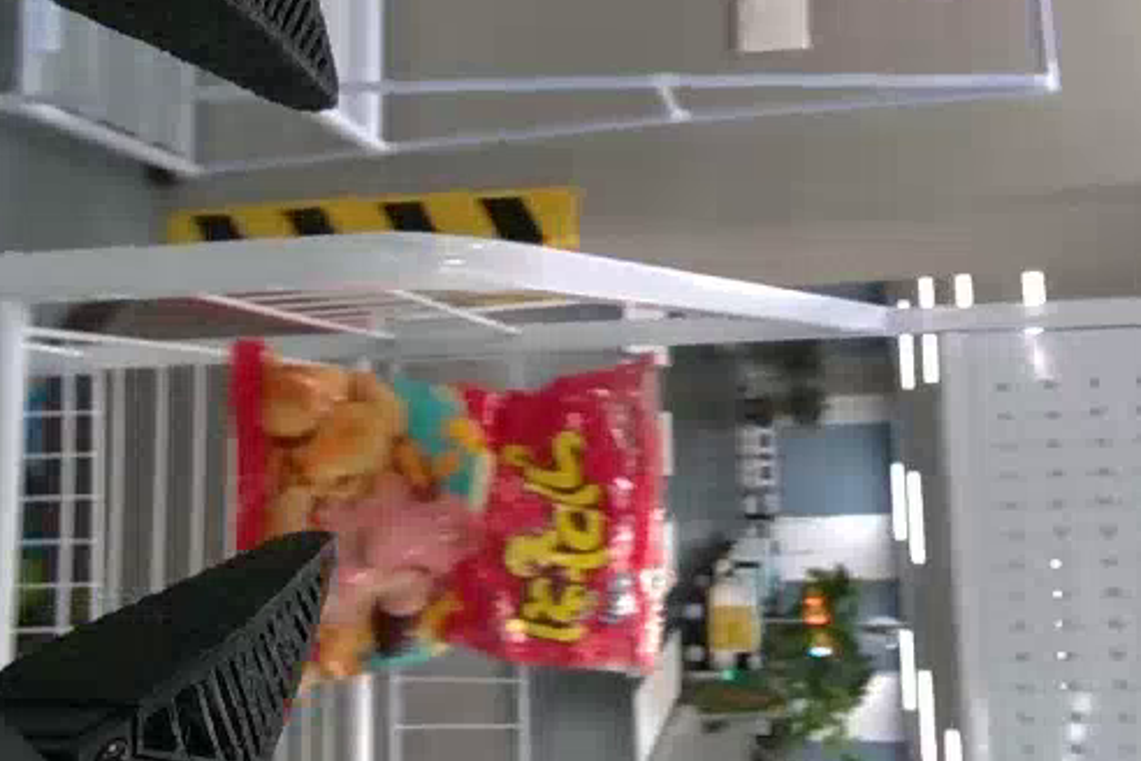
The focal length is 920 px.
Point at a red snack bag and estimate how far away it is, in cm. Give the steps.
Position in the image: (560, 588)
Edge pixels: (551, 664), (574, 377)
Apparent size = √((574 - 551)² + (664 - 377)²) = 288 px
Physical size ≈ 15.1 cm
Depth = focal length · physical size / apparent size = 920 · 15.1 / 288 = 48.2 cm
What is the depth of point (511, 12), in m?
1.68
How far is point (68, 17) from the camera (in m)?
1.39
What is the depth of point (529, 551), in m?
0.44
